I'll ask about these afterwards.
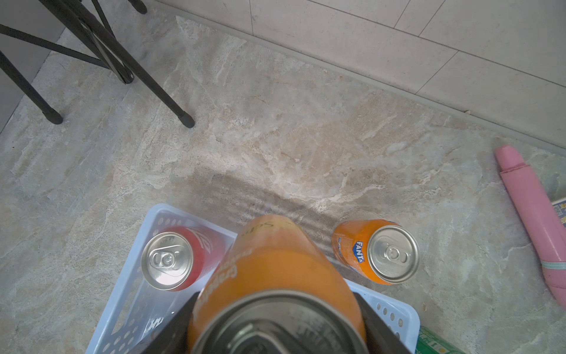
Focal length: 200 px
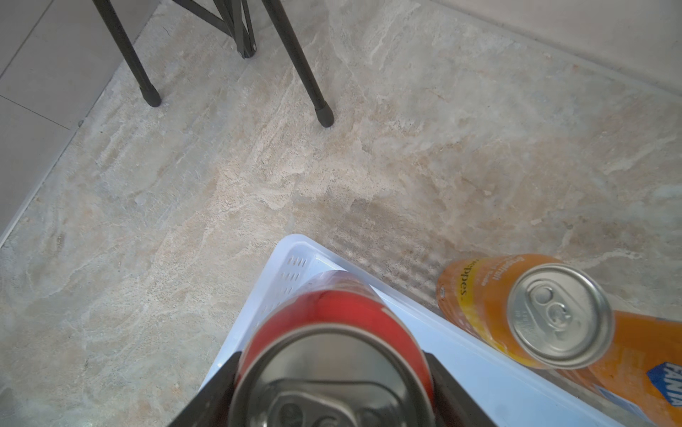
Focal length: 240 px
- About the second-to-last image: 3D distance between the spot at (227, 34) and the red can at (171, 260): 39.2 cm
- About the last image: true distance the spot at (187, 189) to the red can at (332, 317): 31.4 cm
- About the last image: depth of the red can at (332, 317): 6.7 cm
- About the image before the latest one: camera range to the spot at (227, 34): 38.5 cm
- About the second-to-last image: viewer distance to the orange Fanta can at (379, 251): 20.7 cm
